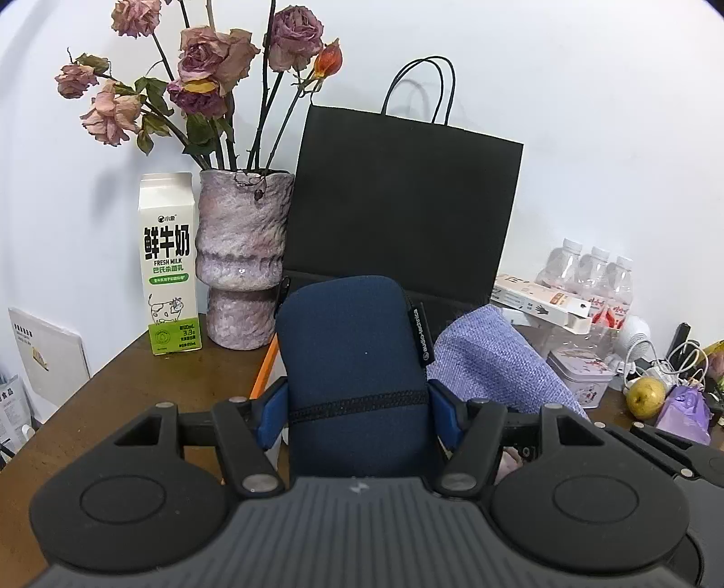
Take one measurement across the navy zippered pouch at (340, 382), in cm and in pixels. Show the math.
Actual span ≈ 5.9 cm
Edge pixels: (288, 387), (425, 374)
Span in the image = √((425 − 288)² + (387 − 374)²) = 138 px
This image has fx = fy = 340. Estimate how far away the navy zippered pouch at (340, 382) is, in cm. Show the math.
Depth = focal length × actual span / span in the image = 340 × 5.9 / 138 = 14.5 cm
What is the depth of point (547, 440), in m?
0.071
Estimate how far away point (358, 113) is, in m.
0.342
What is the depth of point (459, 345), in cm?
20.4
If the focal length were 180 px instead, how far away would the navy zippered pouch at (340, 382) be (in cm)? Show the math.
Depth = focal length × actual span / span in the image = 180 × 5.9 / 138 = 7.7 cm
